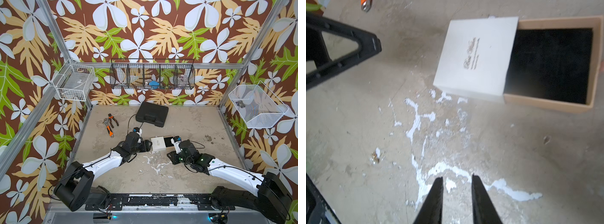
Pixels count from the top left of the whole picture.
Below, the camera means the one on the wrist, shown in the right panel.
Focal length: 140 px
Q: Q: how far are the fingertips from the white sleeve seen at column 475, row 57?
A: 13.3 cm
